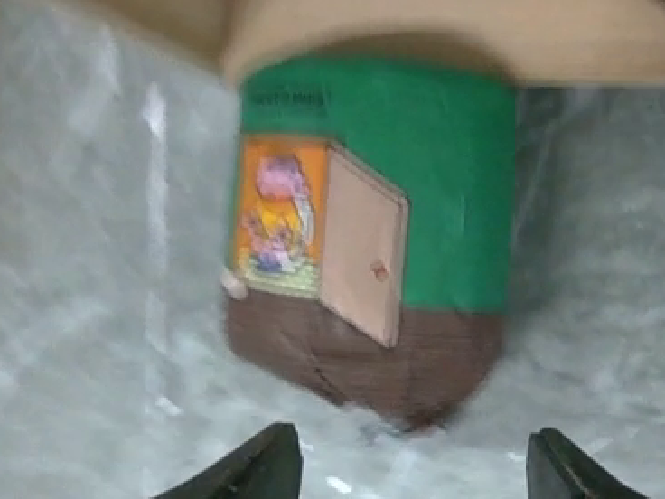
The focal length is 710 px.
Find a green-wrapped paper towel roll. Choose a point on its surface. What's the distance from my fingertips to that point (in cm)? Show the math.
Where the fingertips would meet: pixel (427, 433), depth ≈ 14.9 cm
Green-wrapped paper towel roll: pixel (369, 244), depth ≈ 26.2 cm
Forward = object depth - fingertip depth = 26.2 - 14.9 = 11.3 cm
Right of the fingertips ≈ -2.4 cm
Down from the fingertips ≈ -5.7 cm
Total distance = sqrt(forward^2 + right^2 + down^2) = sqrt(11.3^2 + (-2.4)^2 + (-5.7)^2) = 12.9 cm
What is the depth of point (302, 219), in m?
0.264
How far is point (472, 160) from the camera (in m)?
0.270
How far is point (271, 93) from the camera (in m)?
0.266
